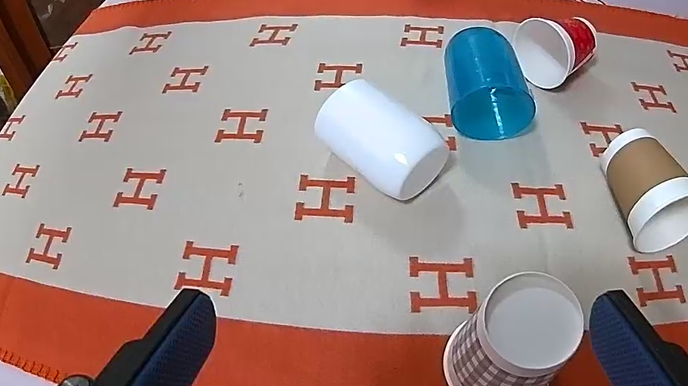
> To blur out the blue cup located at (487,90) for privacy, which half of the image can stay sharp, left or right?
Left
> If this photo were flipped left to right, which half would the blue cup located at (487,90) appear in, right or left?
Left
